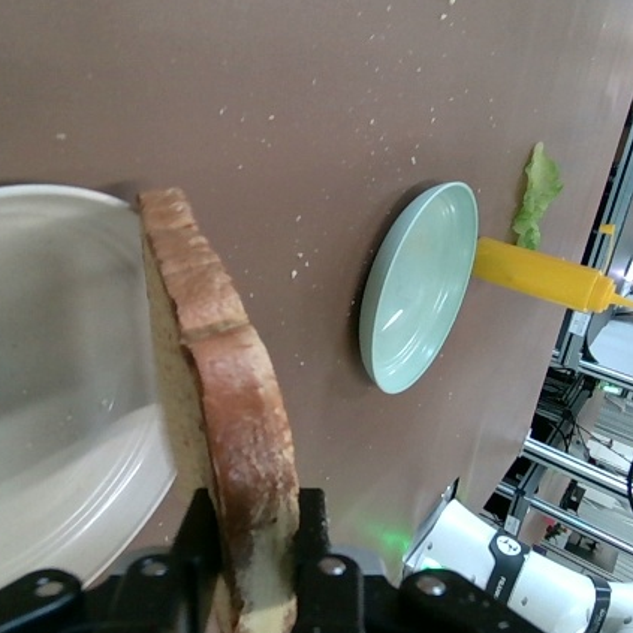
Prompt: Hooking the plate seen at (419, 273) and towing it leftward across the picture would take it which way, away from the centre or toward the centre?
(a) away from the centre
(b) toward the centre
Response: b

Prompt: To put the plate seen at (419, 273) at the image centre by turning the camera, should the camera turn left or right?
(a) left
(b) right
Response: b

